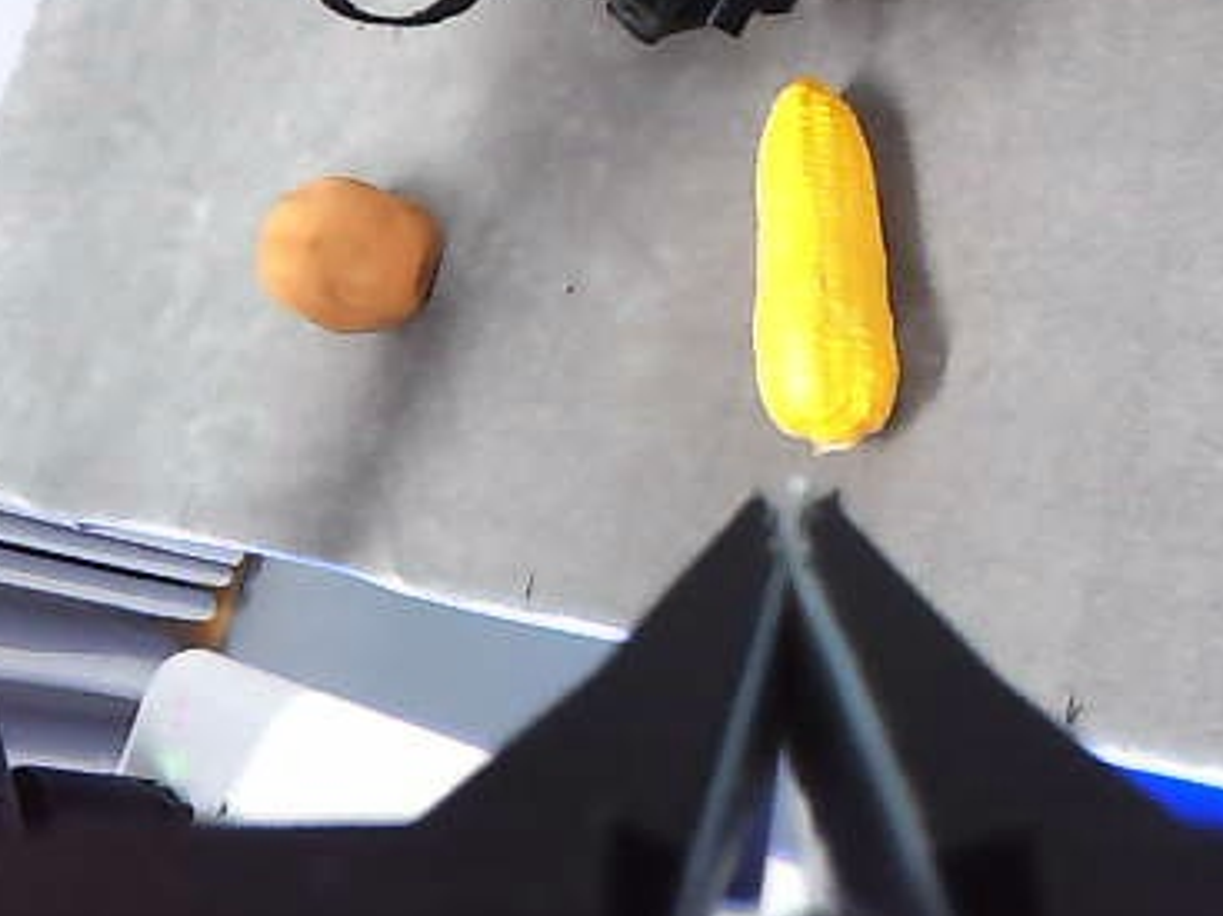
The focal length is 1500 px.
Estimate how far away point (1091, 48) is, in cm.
49.9
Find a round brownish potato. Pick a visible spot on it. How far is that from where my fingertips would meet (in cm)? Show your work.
Where the fingertips would meet: pixel (802, 527), depth ≈ 13.4 cm
Round brownish potato: pixel (351, 251), depth ≈ 60.7 cm
Forward = object depth − fingertip depth = 60.7 − 13.4 = 47.3 cm
Right of the fingertips ≈ -18.2 cm
Down from the fingertips ≈ -2.0 cm
Total distance = √(forward² + right² + down²) = √(47.3² + (-18.2)² + (-2.0)²) = 50.7 cm
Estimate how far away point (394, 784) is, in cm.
55.8
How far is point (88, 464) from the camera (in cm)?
74.0
